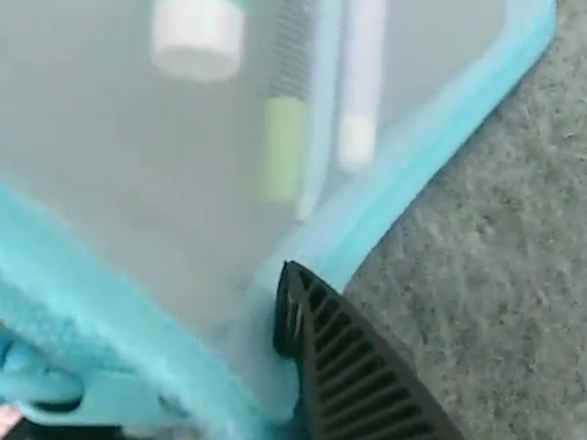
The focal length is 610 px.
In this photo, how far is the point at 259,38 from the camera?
0.571 feet

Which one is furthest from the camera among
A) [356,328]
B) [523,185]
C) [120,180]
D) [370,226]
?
[523,185]

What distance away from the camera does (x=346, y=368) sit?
0.104m

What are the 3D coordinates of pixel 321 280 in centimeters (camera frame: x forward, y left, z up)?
(13.0, -0.6, -1.3)

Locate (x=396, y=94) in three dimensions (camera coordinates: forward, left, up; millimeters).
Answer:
(185, -31, 38)

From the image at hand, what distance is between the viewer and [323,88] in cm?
17.9

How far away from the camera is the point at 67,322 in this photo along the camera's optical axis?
9.2 centimetres

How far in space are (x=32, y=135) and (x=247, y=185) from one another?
5.6cm

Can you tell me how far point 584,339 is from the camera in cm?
20.3

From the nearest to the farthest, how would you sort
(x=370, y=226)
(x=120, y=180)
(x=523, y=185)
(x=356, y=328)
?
(x=356, y=328), (x=120, y=180), (x=370, y=226), (x=523, y=185)

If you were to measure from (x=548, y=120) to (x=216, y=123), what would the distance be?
11.8 centimetres

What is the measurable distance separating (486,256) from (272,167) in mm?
79

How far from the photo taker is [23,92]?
14.7 centimetres

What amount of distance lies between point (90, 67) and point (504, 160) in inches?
5.26

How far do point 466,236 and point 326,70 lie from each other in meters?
0.070

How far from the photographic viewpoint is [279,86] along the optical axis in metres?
0.175

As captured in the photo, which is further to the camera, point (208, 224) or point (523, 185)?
point (523, 185)

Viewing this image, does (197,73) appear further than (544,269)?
No

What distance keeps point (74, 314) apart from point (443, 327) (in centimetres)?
13.2

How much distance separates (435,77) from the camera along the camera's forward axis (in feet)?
0.621

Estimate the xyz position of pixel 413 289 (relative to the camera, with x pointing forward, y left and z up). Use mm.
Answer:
(193, -38, -22)

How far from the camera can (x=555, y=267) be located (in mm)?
204

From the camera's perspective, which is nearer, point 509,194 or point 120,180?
point 120,180
